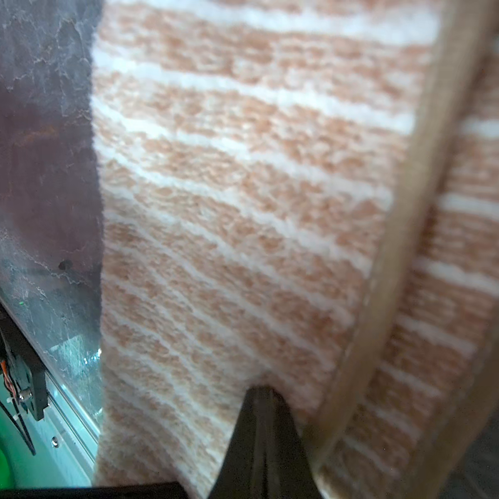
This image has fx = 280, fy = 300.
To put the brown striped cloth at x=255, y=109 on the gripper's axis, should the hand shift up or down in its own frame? up
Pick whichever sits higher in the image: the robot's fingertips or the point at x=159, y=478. the robot's fingertips
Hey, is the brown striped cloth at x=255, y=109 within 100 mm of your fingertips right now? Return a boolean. true
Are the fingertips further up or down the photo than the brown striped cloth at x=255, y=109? down
